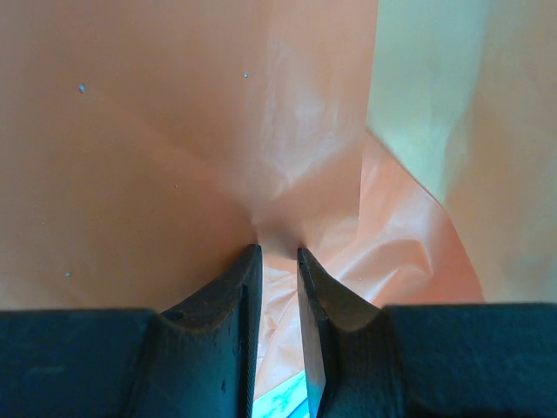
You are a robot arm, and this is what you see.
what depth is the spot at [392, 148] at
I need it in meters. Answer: 0.172 meters or so.
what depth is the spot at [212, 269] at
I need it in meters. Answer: 0.141 meters or so.
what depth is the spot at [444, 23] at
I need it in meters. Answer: 0.142 meters or so.
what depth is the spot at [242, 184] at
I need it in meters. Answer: 0.132 meters or so.
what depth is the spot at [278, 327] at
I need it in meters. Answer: 0.194 meters or so.
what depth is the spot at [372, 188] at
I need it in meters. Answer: 0.177 meters or so.
